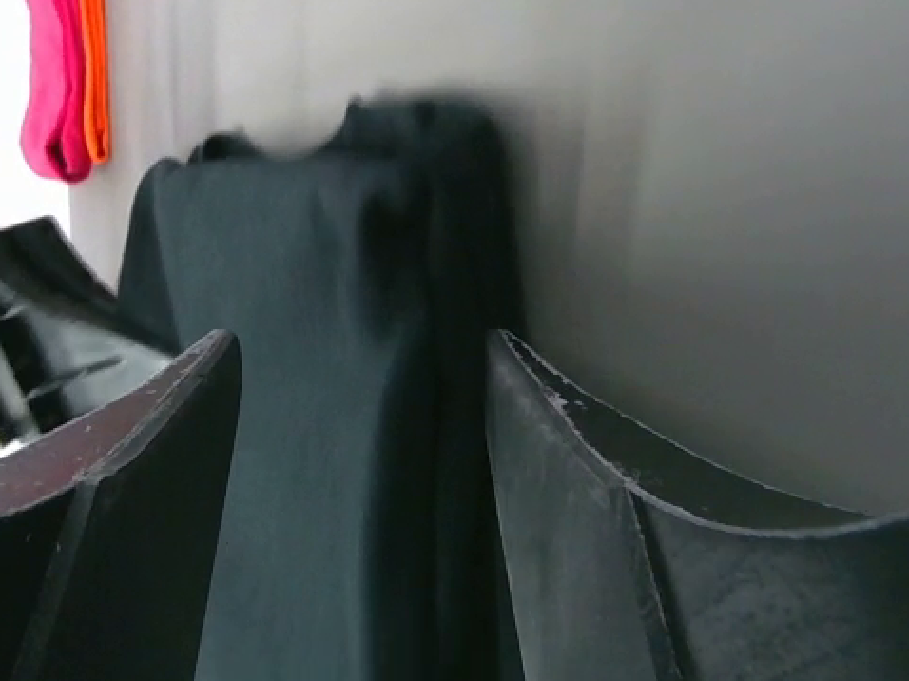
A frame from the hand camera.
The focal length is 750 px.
Operator: Check the distance from my fingertips to the black cloth at x=354, y=236.
Robot: Estimated at 2.4 cm.
